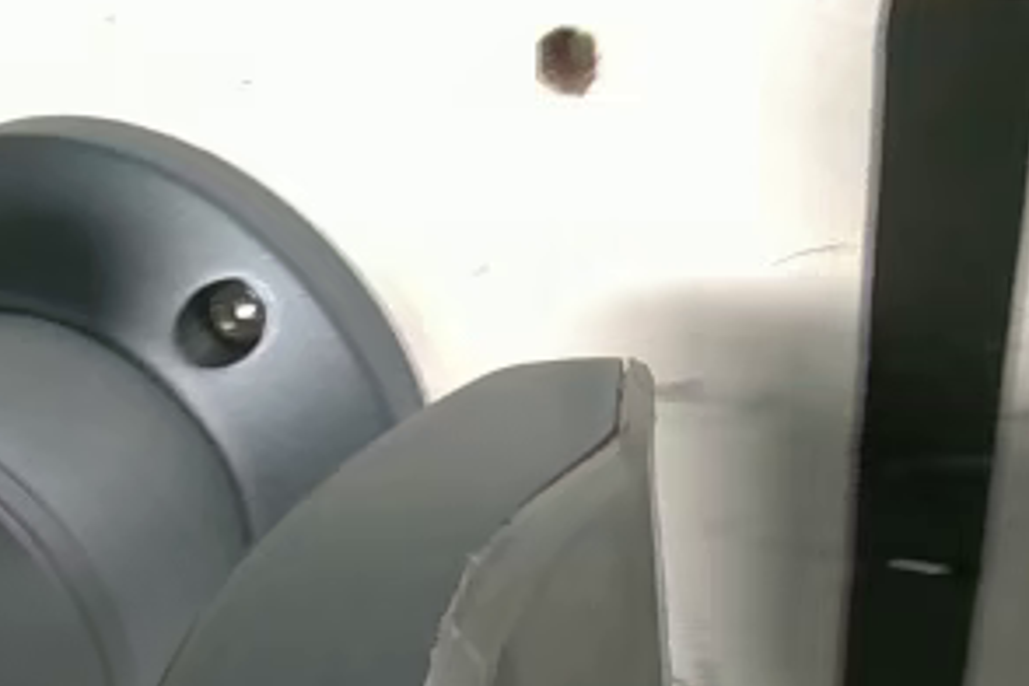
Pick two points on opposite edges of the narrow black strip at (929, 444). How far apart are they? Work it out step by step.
Real size: about 1.9 cm
Endpoints: (858, 436), (993, 452)
Apparent size = sqrt((993 - 858)^2 + (452 - 436)^2) = 136 px
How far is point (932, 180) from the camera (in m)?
0.174
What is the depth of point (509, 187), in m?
0.190
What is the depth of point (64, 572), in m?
0.166
